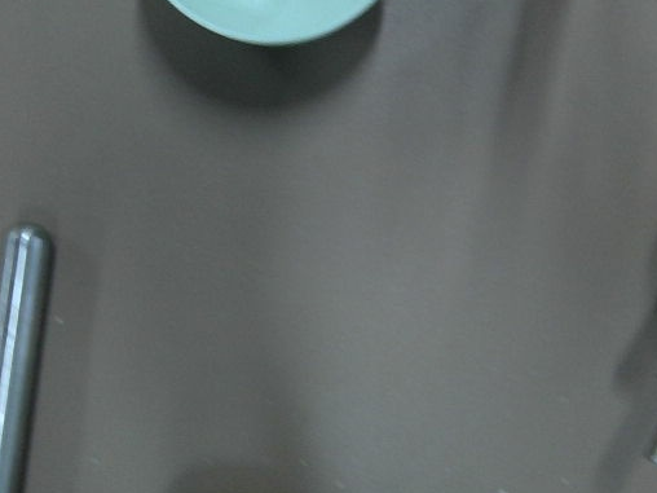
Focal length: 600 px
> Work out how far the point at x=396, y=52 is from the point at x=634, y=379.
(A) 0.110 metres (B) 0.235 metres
(B)
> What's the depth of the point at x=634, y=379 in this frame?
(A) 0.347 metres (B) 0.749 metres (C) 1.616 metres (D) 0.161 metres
(A)
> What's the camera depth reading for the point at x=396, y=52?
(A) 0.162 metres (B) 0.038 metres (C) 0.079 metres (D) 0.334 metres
(D)
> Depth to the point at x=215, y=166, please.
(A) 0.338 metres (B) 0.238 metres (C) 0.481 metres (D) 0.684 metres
(A)
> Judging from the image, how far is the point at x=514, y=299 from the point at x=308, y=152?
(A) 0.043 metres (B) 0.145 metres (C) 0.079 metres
(B)
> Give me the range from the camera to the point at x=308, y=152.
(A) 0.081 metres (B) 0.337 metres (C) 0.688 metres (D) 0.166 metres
(B)
